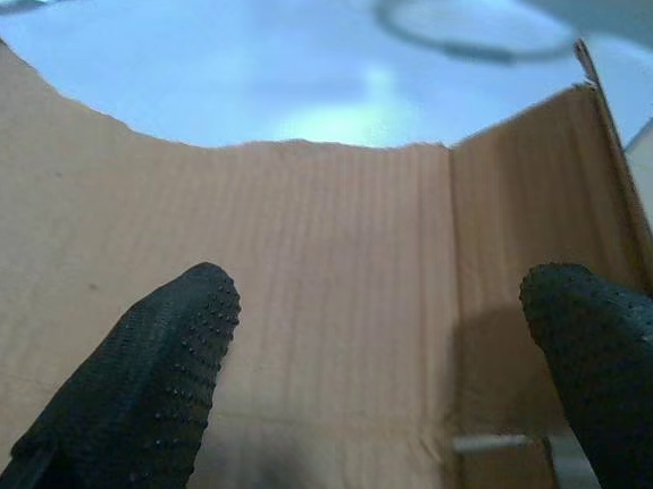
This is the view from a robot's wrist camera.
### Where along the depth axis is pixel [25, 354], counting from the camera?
~10.4 centimeters

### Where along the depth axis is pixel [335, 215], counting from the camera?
~13.9 centimeters

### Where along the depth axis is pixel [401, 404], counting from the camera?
~10.8 centimeters

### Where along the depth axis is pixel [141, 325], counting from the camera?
~7.1 centimeters

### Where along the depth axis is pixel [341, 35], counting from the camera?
~20.5 centimeters

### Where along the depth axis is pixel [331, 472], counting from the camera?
~9.9 centimeters

